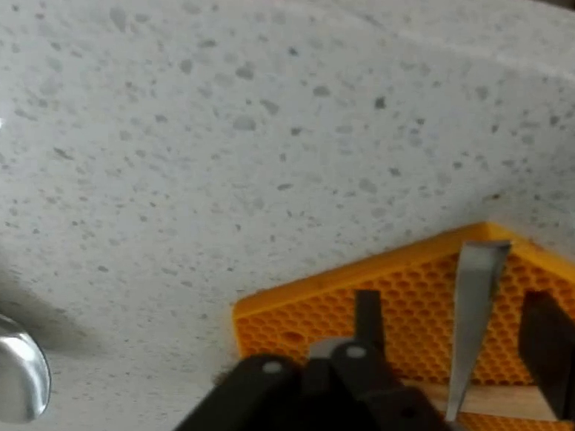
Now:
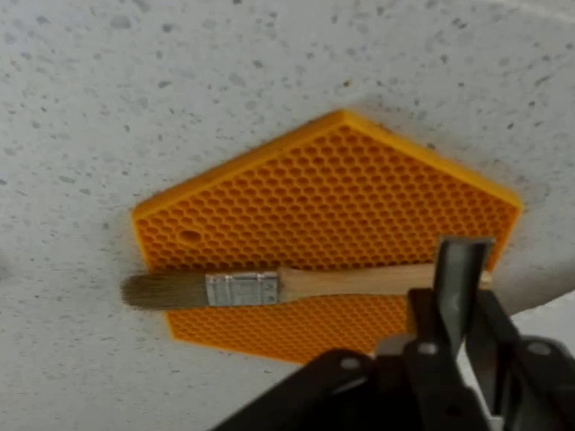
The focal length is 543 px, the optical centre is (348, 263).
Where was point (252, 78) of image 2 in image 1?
[385, 184]
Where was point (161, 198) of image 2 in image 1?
[265, 295]
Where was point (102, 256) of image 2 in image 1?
[196, 344]
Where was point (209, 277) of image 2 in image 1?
hidden
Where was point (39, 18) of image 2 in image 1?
[158, 116]
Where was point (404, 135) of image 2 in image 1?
[557, 252]
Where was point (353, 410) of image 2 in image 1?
on the gripper
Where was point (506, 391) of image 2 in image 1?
on the gripper
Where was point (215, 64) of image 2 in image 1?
[345, 169]
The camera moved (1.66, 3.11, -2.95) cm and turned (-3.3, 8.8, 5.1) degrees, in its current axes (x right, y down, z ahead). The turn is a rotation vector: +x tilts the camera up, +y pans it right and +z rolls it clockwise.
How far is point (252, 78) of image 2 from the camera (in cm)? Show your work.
Same point in image 1: (385, 184)
Lens distortion: small
With the camera's turn undone = (385, 184) rotated by (3.3, -8.8, -5.1) degrees = (293, 152)
Shift in y = 152 - 78 = 74 px
Pixels from centre = 152 - 263 = -111 px
Depth = (focal length · move down - pixels from centre · move ahead) / shift = (543 · 3.11 - (-111) · (-2.95)) / 74 = (1688.73 - 327.45) / 74 = 1361.28 / 74 = 18.4 cm
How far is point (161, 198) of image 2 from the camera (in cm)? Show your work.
Same point in image 1: (265, 295)
Lens distortion: small
With the camera's turn undone = (265, 295) rotated by (3.3, -8.8, -5.1) degrees = (179, 276)
Shift in y = 276 - 198 = 78 px
Pixels from centre = 276 - 263 = 13 px
Depth = (focal length · move down - pixels from centre · move ahead) / shift = (543 · 3.11 - 13 · (-2.95)) / 78 = (1688.73 - (-38.35)) / 78 = 1727.08 / 78 = 22.1 cm
